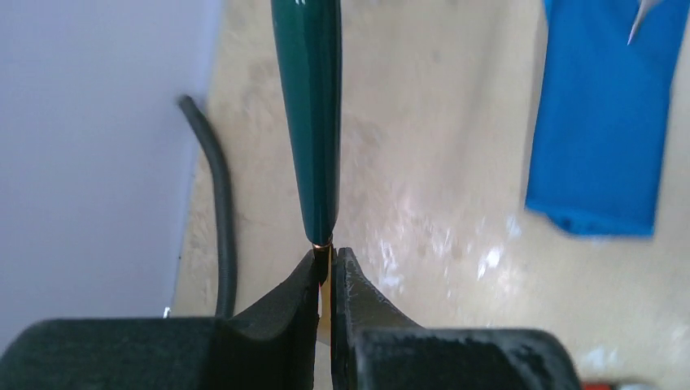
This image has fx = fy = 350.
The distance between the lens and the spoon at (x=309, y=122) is 3.2 in.
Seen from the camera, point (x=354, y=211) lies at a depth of 16.3 in.
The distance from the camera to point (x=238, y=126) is 19.3 in.
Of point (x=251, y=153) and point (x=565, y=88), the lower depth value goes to point (x=565, y=88).
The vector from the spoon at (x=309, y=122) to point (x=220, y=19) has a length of 20.4 in.
